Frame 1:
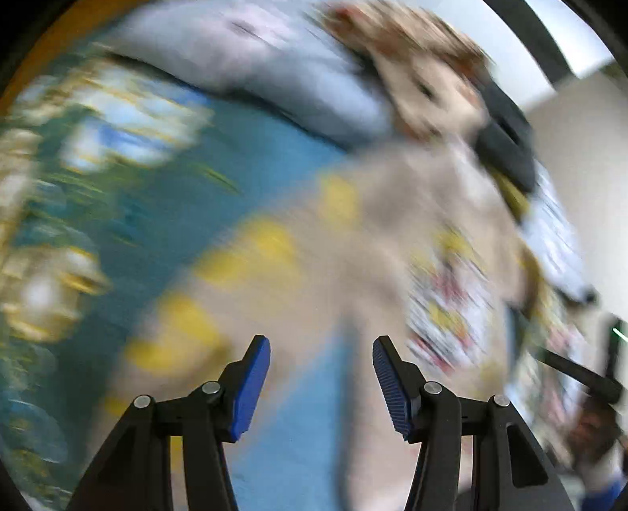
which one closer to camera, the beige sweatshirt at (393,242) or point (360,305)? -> Point (360,305)
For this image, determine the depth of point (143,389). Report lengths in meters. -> 0.111 m
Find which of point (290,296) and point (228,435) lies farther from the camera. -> Point (290,296)
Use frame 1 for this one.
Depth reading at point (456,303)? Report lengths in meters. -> 0.248 m
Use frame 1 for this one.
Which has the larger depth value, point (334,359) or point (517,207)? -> Point (517,207)
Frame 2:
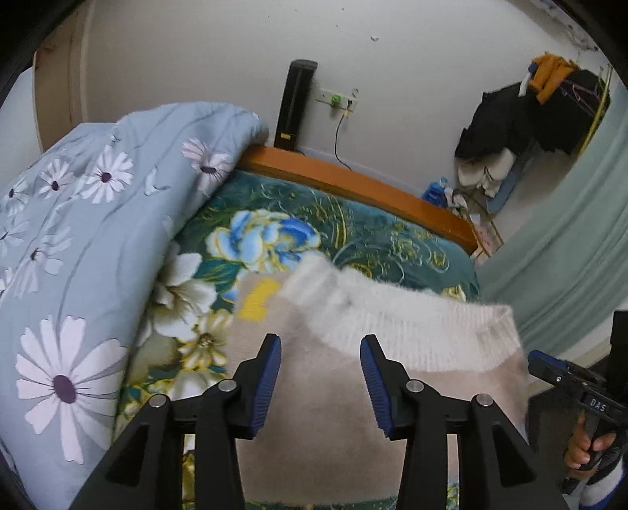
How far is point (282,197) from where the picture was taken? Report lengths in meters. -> 0.473 m
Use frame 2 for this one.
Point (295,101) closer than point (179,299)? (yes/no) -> No
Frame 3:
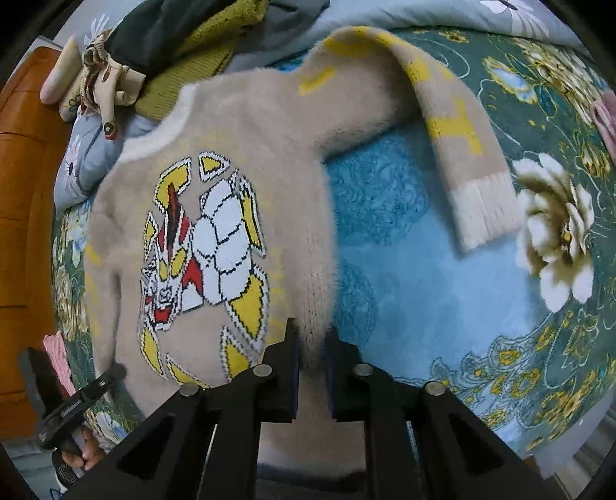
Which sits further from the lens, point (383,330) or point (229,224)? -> Point (229,224)
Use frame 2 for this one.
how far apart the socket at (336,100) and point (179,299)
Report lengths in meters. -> 1.371 m
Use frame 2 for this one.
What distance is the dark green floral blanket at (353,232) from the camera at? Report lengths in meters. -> 0.453 m
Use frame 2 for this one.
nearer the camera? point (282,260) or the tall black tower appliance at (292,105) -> Point (282,260)
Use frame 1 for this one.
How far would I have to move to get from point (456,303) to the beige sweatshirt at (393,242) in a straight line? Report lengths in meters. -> 0.113 m
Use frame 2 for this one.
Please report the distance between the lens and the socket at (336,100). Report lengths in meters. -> 1.132 m
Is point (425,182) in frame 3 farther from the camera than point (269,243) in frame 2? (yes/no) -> No
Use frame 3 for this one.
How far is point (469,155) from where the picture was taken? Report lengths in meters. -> 0.136 m
